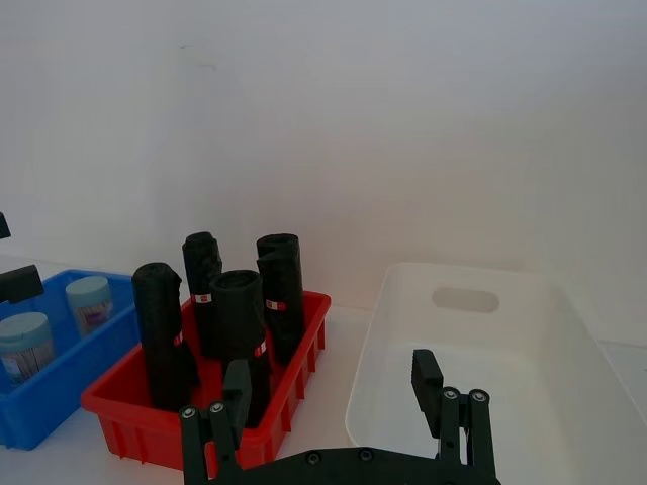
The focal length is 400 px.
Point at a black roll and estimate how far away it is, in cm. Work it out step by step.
Position in the image: (172, 369)
Edge pixels: (142, 340), (181, 334)
Apparent span = √((181 − 142)² + (340 − 334)²) = 39 px
Actual span ≈ 3.6 cm
Depth = focal length × actual span / apparent span = 400 × 3.6 / 39 = 36.9 cm
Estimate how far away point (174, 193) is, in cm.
63.1
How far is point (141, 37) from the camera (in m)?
0.543
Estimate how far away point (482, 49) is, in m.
0.436
